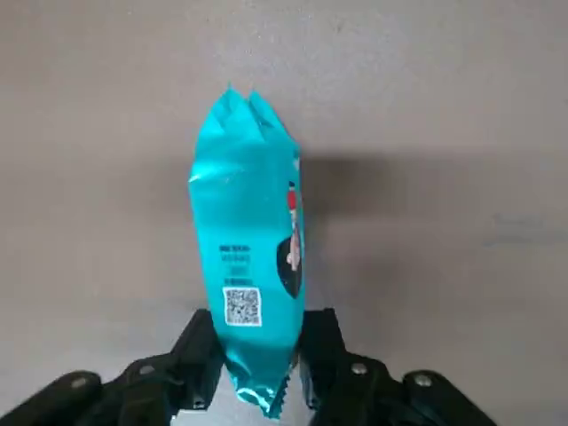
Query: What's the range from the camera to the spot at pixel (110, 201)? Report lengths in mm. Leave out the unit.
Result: 175
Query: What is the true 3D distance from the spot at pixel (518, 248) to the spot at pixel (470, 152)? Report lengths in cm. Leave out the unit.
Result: 5.3
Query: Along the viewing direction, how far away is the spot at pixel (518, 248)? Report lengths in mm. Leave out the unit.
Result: 163
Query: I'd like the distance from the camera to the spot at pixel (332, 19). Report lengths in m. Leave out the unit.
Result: 0.143
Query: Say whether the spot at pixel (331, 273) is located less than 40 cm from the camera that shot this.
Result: Yes.
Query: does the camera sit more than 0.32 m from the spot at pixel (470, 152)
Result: No.
